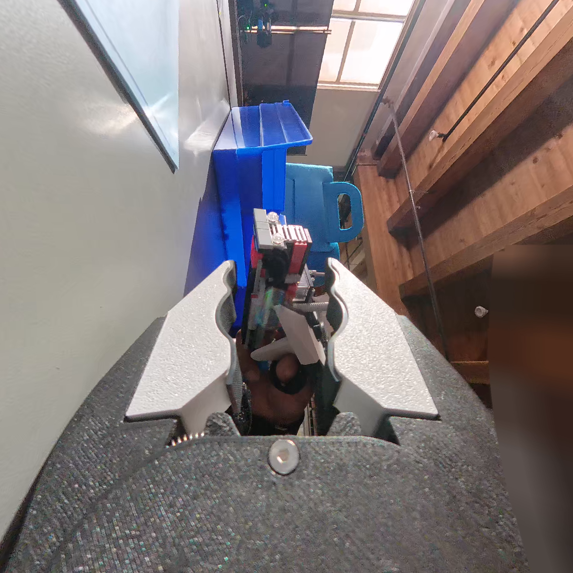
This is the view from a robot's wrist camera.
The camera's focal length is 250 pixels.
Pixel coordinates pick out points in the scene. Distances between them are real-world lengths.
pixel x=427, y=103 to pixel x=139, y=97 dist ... 463.9 centimeters
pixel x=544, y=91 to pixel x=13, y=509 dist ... 356.2 centimeters
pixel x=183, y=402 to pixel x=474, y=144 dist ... 368.9 centimeters
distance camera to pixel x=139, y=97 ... 9.7 centimeters
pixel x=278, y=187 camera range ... 55.0 centimeters
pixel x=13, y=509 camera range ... 4.7 centimeters
